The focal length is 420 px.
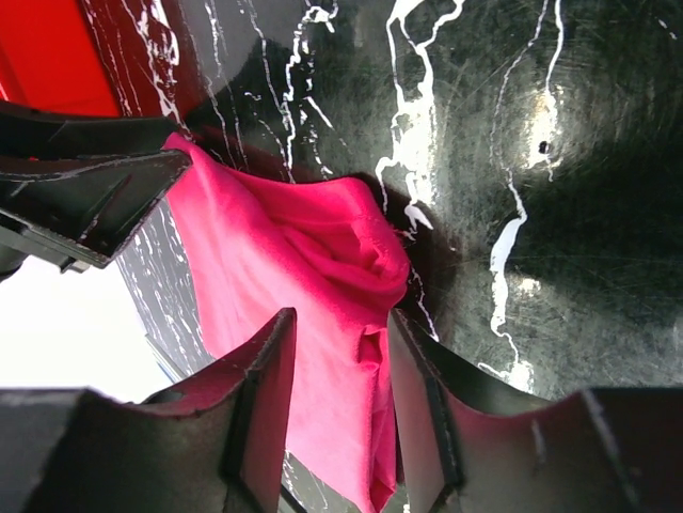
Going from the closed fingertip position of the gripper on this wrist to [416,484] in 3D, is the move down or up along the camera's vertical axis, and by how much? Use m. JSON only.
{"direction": "down", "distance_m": 0.028}

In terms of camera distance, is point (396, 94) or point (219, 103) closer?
point (396, 94)

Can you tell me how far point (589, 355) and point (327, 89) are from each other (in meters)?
0.137

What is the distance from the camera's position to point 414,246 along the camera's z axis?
171mm

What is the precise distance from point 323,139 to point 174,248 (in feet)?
1.002

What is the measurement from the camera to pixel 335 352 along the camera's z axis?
18.2cm

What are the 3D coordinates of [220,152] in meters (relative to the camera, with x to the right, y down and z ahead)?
(-0.079, -0.069, 0.264)

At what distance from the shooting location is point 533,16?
10.4cm

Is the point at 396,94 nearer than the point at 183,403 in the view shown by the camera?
No

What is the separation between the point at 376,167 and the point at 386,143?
12 millimetres

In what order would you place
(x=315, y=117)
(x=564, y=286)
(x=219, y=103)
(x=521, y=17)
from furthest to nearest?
(x=219, y=103) → (x=315, y=117) → (x=564, y=286) → (x=521, y=17)

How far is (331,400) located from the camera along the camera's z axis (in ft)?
0.706

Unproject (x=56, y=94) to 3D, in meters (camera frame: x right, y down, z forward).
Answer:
(-0.237, -0.136, 0.338)

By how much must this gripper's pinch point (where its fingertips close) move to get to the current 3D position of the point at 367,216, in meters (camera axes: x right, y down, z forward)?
(0.011, -0.038, 0.023)

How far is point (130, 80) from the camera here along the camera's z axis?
12.98 inches

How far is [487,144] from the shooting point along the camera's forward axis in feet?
0.420

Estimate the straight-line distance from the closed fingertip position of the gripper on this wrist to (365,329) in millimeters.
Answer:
19

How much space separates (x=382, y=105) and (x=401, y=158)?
20 mm

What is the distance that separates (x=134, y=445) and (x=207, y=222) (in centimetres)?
23.0

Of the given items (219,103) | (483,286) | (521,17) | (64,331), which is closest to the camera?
(521,17)

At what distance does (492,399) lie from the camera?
0.070m

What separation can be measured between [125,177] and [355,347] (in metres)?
0.173

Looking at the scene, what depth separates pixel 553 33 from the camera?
102 millimetres

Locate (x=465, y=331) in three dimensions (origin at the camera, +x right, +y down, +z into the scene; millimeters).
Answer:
(49, 29, 169)

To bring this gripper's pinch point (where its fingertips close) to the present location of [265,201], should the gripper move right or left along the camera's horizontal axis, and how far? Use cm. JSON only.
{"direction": "left", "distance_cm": 4.0}

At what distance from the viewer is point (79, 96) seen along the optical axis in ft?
1.159

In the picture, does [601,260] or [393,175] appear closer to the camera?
[601,260]
